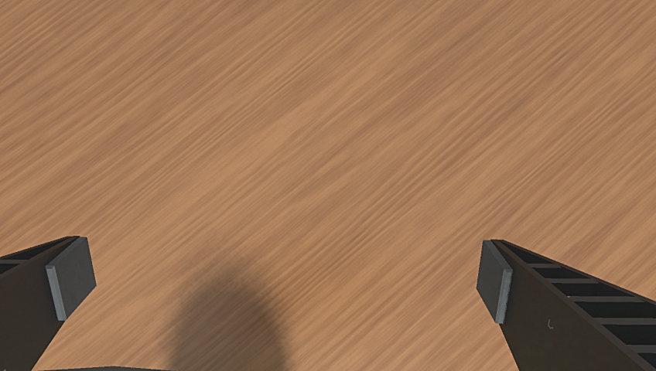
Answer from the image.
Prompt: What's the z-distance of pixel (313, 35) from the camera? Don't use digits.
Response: Twenty-three centimetres

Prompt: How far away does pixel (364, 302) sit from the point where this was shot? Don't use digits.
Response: Twenty-one centimetres

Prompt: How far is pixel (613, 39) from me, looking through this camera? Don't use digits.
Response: Twenty-three centimetres

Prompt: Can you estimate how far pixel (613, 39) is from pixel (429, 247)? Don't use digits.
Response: Fifteen centimetres

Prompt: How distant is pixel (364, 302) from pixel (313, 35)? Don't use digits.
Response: Fourteen centimetres

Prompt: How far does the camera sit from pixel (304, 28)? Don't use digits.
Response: Twenty-three centimetres

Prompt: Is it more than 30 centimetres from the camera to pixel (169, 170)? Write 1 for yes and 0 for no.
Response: 0

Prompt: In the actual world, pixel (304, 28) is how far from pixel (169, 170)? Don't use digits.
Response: Ten centimetres

